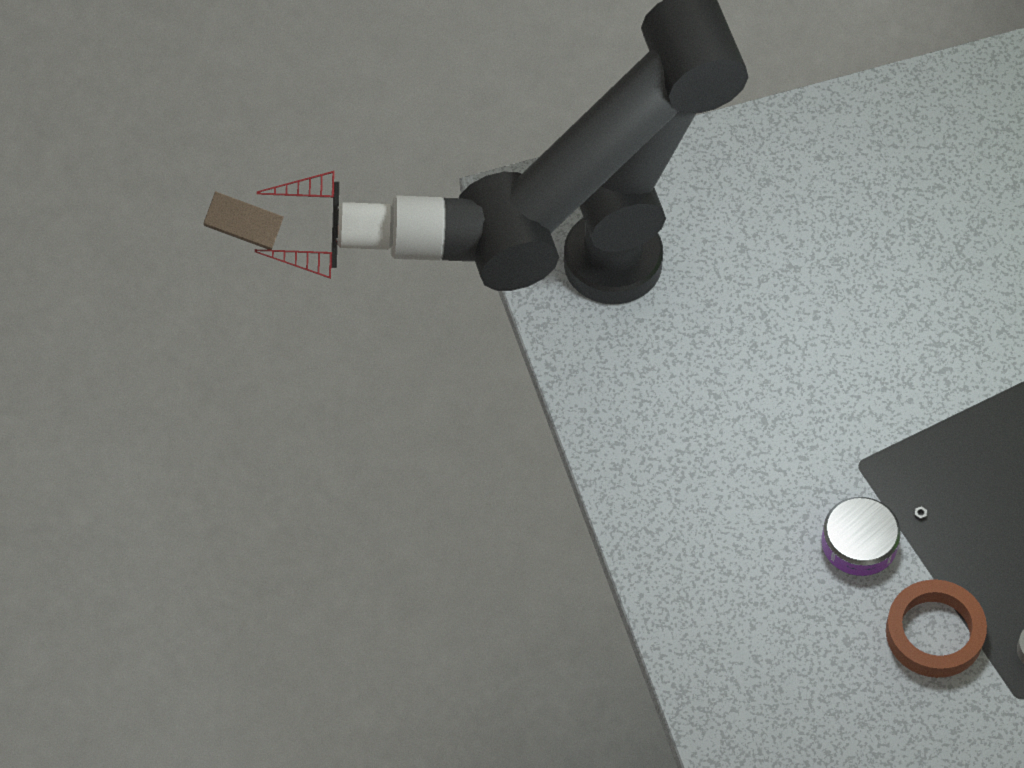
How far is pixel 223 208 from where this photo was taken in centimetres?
286.9

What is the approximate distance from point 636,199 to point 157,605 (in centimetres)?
121.7

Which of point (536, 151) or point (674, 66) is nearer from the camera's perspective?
point (674, 66)

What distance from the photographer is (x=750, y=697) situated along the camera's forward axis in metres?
2.901

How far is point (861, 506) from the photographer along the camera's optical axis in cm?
298.0

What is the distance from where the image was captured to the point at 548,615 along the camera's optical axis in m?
3.876

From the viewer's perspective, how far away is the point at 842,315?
10.333ft

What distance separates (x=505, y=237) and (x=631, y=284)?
0.976 feet

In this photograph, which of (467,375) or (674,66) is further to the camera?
(467,375)

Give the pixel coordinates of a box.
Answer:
(243, 220)

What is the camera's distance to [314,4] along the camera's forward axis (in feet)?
14.618

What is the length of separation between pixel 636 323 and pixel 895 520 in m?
0.396

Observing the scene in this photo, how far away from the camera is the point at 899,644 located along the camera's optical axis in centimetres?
290.5

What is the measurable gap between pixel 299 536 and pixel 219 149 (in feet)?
2.347

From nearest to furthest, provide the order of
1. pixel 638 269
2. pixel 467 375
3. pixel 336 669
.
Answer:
pixel 638 269
pixel 336 669
pixel 467 375

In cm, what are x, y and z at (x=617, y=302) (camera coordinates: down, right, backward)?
(-9.5, 12.4, -315.3)

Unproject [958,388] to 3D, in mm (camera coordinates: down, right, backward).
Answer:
(5, 513, -3097)

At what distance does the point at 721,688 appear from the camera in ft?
9.538
